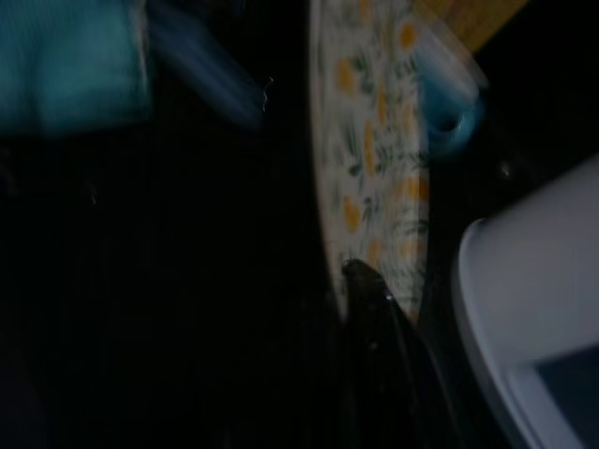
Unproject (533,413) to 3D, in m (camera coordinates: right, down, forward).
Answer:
(0.127, 0.105, 0.207)

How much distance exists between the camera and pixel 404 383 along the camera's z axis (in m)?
0.064

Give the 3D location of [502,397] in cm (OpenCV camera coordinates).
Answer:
(11.3, 9.9, 21.2)

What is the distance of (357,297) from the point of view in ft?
0.262

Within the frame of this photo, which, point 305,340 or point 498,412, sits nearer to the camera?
point 305,340

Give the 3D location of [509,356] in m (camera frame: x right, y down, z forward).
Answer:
(0.123, 0.080, 0.223)

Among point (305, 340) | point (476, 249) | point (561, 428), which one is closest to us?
point (305, 340)

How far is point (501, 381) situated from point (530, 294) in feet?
0.178

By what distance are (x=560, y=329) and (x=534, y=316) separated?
1.4 cm

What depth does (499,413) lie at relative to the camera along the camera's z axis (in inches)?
8.27

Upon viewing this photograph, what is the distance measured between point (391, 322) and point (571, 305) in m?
0.190

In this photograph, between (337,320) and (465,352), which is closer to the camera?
(337,320)

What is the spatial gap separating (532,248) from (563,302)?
0.134ft

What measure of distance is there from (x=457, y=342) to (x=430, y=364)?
0.199m

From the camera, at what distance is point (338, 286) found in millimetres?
85

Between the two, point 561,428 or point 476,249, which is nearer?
point 561,428

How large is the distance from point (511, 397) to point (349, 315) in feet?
0.623

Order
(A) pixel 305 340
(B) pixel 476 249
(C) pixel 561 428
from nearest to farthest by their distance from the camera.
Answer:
1. (A) pixel 305 340
2. (C) pixel 561 428
3. (B) pixel 476 249

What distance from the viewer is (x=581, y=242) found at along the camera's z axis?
214 millimetres

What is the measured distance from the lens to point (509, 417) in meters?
0.207

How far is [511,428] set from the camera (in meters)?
0.205

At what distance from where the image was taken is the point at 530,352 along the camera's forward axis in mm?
218

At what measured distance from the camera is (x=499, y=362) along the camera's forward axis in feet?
0.736
